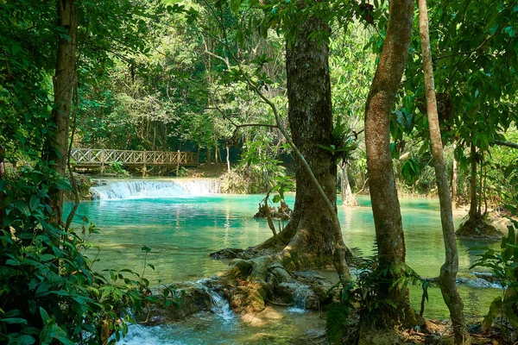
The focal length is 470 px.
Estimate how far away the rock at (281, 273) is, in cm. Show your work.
Opposite edges: (267, 276), (292, 276)
Real span ~ 28.8 cm
Span in pixels = 292 - 267 = 25 px
Distance = focal length * real span / span in pixels = 470 * 28.8 / 25 = 541.4 cm
